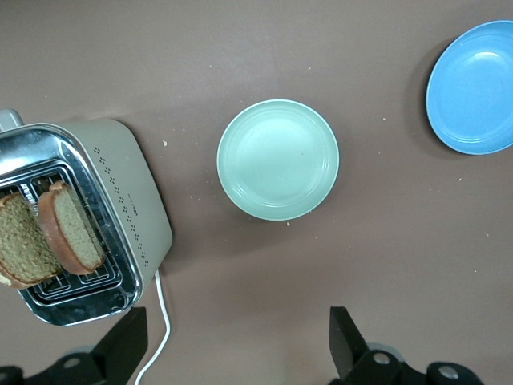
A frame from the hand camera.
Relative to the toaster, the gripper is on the right.
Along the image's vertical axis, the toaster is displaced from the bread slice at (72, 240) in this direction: up.
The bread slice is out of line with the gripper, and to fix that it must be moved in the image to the right.
